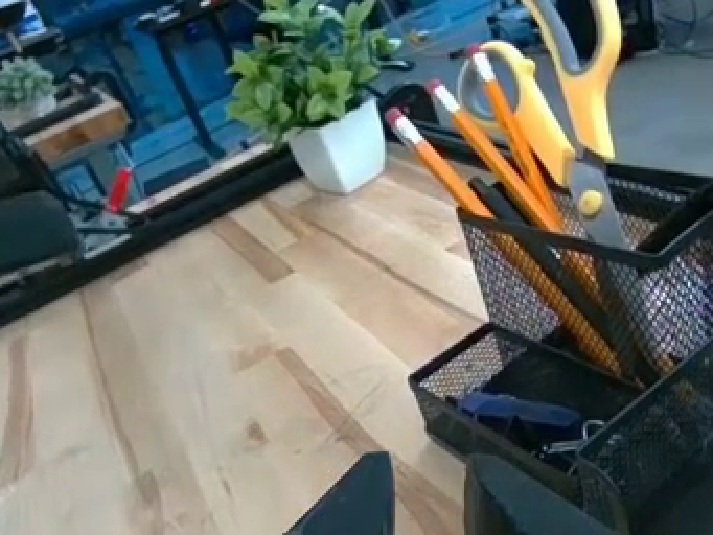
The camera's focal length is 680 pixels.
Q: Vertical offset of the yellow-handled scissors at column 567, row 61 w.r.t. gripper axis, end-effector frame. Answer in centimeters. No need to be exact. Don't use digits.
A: Eight centimetres up.
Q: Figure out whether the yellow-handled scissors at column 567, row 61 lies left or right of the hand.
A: Right.
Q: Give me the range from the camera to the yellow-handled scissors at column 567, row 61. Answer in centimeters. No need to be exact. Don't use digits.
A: Twenty-nine centimetres.
